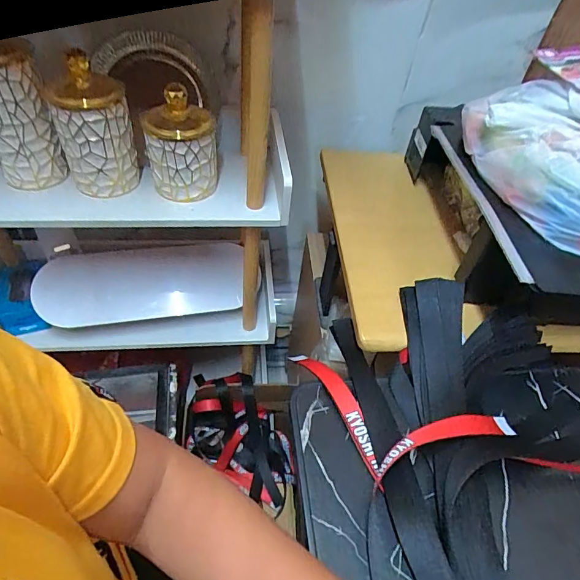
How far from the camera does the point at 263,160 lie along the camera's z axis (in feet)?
2.58

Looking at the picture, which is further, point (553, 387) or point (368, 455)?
point (553, 387)

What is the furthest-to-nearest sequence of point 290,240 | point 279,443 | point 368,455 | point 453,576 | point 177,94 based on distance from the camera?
point 290,240, point 279,443, point 177,94, point 368,455, point 453,576

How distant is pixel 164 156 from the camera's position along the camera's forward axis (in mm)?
632

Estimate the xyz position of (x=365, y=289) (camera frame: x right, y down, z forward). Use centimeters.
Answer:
(10.3, 0.0, 57.8)

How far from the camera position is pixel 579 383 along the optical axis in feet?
1.71

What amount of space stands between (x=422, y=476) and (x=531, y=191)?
0.33 meters

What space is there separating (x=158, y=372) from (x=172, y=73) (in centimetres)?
63.3

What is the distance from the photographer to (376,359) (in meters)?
0.66

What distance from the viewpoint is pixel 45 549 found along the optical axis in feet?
0.75

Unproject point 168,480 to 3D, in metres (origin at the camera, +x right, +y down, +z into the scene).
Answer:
(-0.096, 0.151, 0.334)

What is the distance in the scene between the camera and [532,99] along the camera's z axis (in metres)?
0.54

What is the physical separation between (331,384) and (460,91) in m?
0.82

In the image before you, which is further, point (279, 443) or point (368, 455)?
point (279, 443)

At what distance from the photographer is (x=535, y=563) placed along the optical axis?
388 millimetres

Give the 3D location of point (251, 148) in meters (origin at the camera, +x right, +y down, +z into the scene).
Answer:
(-0.072, -0.261, 0.780)

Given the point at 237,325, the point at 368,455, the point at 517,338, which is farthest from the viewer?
the point at 237,325

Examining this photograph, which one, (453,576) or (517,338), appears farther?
(517,338)

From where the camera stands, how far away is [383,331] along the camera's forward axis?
1.699 ft

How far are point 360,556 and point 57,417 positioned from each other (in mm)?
289

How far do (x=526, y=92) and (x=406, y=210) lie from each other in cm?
22.5

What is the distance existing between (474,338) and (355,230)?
0.26m

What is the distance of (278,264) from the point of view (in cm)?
119.7
